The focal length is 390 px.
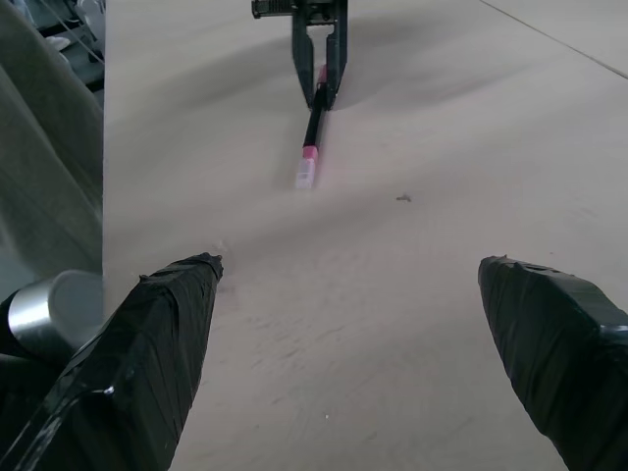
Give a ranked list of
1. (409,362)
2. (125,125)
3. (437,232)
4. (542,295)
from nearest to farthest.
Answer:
(542,295)
(409,362)
(437,232)
(125,125)

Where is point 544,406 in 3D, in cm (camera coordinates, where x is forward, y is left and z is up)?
(7.2, -4.4, -3.2)

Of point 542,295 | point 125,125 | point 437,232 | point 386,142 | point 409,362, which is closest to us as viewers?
point 542,295

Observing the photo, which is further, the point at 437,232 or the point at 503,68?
the point at 503,68

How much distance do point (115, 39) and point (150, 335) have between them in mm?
532

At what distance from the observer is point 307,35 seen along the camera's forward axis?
0.287m

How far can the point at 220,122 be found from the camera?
30.1 centimetres

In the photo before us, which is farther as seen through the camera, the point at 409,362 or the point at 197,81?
the point at 197,81

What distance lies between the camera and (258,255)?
0.213 m

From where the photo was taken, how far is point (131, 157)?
0.961ft

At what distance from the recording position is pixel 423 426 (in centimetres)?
13.9

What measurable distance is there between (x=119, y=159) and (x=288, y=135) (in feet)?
0.436

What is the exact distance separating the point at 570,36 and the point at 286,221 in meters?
0.296

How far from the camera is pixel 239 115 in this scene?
30.2 centimetres

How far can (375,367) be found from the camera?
0.163 metres

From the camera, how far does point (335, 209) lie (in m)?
0.228

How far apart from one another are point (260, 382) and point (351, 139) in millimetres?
170

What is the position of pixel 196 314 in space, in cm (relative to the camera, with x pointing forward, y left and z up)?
(8.4, 2.5, -1.7)

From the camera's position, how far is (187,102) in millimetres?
329

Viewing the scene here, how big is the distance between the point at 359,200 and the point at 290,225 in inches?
1.70

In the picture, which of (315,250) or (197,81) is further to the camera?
(197,81)

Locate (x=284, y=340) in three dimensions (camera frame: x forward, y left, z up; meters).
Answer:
(0.180, 0.013, -0.049)
